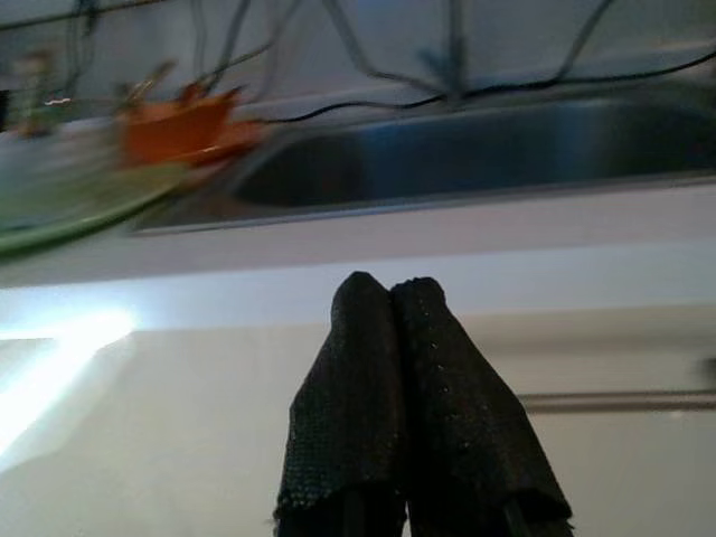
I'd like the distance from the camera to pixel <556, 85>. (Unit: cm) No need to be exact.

65 cm

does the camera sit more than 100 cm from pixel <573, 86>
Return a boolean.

false

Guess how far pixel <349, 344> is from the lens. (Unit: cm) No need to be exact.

7 cm

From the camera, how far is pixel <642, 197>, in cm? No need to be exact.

25 cm

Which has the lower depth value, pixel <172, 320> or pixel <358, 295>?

pixel <358, 295>

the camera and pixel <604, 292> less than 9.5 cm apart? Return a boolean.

false

